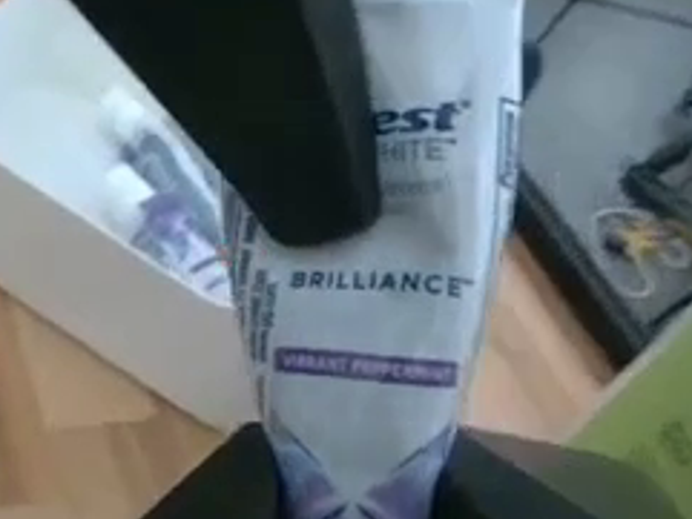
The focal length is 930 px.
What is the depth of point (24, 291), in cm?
33.4
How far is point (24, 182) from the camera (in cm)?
30.3
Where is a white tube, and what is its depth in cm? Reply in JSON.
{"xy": [363, 308], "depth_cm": 9.0}
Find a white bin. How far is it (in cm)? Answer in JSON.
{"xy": [7, 50], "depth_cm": 38.8}
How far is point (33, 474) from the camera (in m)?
0.295
